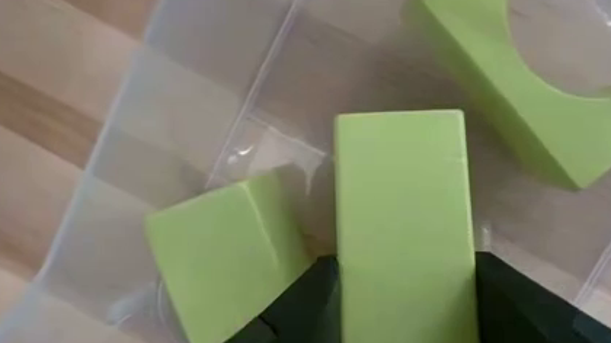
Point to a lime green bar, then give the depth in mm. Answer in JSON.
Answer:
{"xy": [403, 224], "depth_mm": 100}

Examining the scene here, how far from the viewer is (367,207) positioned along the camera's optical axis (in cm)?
10.3

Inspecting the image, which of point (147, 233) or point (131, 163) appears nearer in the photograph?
point (147, 233)

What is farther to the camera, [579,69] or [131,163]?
[131,163]

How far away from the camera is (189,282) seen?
0.119 m

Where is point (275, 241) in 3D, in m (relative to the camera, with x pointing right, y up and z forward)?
(-0.007, -0.017, 0.117)

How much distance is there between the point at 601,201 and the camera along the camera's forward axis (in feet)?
0.443

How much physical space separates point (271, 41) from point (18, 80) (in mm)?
82

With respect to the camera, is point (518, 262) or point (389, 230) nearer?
point (389, 230)

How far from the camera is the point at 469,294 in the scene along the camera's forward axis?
0.090 metres

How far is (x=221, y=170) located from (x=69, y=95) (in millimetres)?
54

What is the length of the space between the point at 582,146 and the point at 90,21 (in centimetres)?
14.5

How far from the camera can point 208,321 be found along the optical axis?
11.9 cm

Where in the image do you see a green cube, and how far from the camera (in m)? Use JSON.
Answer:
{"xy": [227, 273], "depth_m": 0.117}

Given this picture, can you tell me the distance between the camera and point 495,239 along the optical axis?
0.141 meters

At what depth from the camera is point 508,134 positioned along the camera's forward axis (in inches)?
4.67

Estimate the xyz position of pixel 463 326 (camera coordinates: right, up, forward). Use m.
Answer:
(0.032, -0.032, 0.092)

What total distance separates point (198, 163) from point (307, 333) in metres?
0.095

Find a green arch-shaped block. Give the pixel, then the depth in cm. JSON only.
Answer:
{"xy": [537, 83], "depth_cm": 10.0}

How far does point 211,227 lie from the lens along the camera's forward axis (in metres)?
0.117
